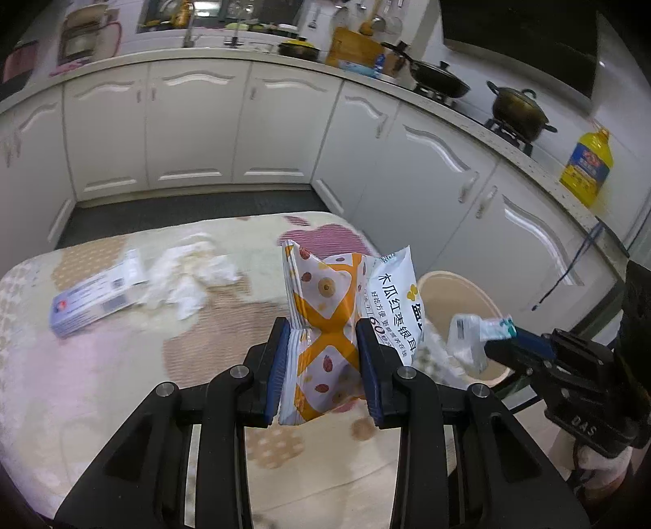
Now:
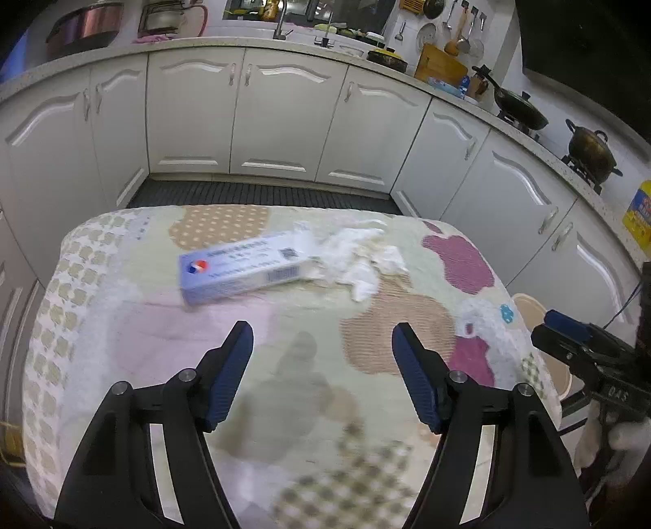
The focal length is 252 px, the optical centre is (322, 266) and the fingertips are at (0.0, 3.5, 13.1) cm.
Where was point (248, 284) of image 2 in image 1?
[92, 316]
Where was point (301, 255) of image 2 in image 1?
[127, 284]
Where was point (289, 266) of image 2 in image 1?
[116, 296]
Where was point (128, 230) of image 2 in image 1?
[27, 280]
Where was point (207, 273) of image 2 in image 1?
[65, 311]
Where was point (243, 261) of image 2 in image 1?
[87, 296]
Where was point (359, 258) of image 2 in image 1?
[182, 275]
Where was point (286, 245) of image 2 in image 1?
[119, 275]
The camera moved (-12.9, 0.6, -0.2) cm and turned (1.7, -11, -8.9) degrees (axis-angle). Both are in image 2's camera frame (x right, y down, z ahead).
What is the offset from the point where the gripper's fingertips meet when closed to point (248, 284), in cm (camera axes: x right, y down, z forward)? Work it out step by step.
In image 1: (92, 316)
Lens distortion: too large to triangulate
Depth ≈ 19.8 cm
Right of the camera ≈ -6.0 cm
Down from the camera ≈ 1.5 cm
From the fingertips = (right, down, depth) − fingertips = (-6.0, 1.5, 19.8) − (0.0, 3.5, 13.1) = (-6.0, -2.0, 6.7) cm
Between the fingers? no
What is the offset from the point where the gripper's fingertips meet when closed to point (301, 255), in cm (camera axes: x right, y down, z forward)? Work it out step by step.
In image 1: (127, 284)
Lens distortion: too large to triangulate
Depth ≈ 21.6 cm
Right of the camera = (x − centre x) × depth / focal length = (301 − 322) × 21.6 / 252 = -1.8 cm
Down from the camera = (y − centre y) × depth / focal length = (255 − 266) × 21.6 / 252 = -0.9 cm
From the fingertips = (right, down, depth) − fingertips = (-1.8, -0.9, 21.6) − (0.0, 3.5, 13.1) = (-1.8, -4.4, 8.5) cm
Between the fingers? no
